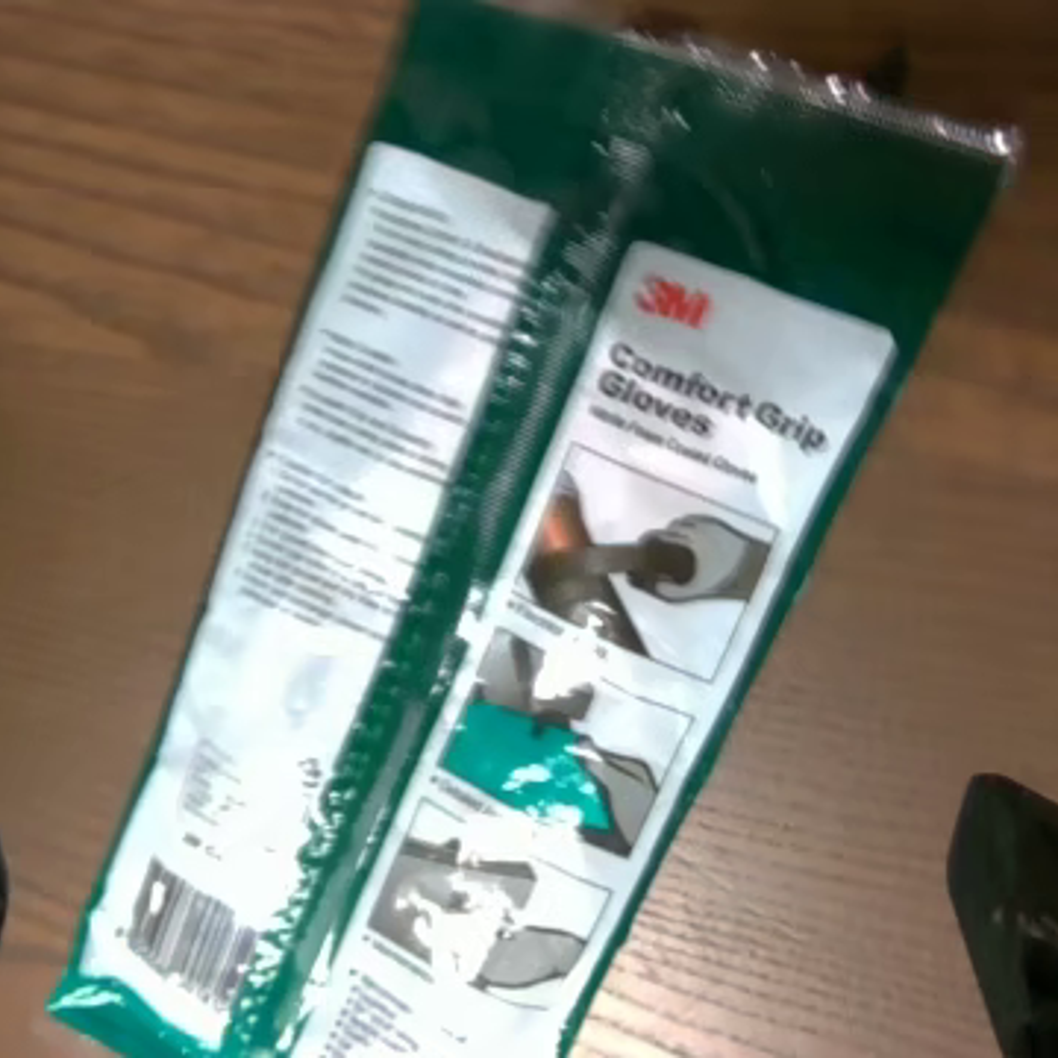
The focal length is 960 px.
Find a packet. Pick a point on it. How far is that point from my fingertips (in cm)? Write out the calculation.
Where the fingertips would meet: pixel (456, 875), depth ≈ 9.5 cm
Packet: pixel (653, 233), depth ≈ 22.0 cm
Forward = object depth - fingertip depth = 22.0 - 9.5 = 12.5 cm
Right of the fingertips ≈ 4.5 cm
Down from the fingertips ≈ -10.2 cm
Total distance = sqrt(forward^2 + right^2 + down^2) = sqrt(12.5^2 + 4.5^2 + (-10.2)^2) = 16.7 cm
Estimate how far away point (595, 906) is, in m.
0.24
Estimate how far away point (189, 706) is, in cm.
26.6
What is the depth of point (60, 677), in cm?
27.6
